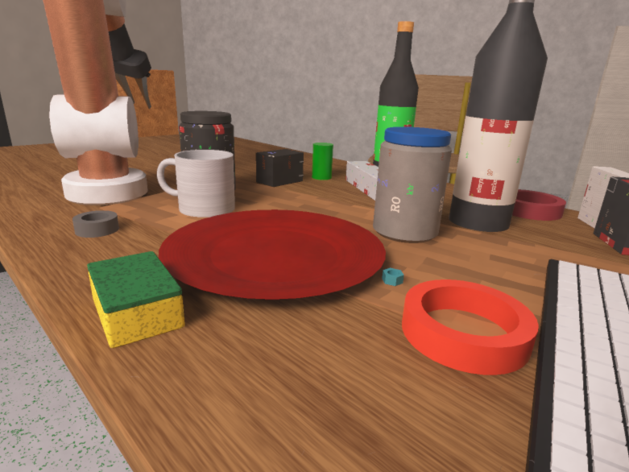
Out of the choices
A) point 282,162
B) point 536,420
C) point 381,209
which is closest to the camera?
point 536,420

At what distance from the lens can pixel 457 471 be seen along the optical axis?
22.4 cm

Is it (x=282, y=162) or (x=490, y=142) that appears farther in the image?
(x=282, y=162)

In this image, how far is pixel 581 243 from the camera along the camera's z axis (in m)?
0.557

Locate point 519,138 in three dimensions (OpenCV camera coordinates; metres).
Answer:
(0.272, -0.129, 0.540)

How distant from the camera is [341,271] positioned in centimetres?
41.9

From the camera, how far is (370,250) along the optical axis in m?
0.466

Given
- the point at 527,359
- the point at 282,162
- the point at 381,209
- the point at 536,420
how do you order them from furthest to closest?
the point at 282,162
the point at 381,209
the point at 527,359
the point at 536,420

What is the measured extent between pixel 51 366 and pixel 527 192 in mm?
1321

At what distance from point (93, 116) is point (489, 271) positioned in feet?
1.893

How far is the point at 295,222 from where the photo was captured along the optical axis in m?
0.555

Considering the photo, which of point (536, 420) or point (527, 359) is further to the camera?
point (527, 359)

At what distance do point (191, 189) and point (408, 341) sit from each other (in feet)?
1.257

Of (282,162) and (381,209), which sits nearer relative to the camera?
(381,209)

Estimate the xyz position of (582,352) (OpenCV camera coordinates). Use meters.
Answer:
(0.199, 0.086, 0.302)

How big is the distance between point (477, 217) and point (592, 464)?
16.05 inches

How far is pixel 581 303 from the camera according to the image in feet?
1.202

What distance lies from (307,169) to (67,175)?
1.556 feet

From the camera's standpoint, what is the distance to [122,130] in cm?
60.4

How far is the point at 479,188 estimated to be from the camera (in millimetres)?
570

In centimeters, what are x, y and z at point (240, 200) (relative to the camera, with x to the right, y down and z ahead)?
(-12.3, -5.8, 67.4)

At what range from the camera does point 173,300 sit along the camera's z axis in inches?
12.73

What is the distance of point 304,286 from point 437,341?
13.5 centimetres
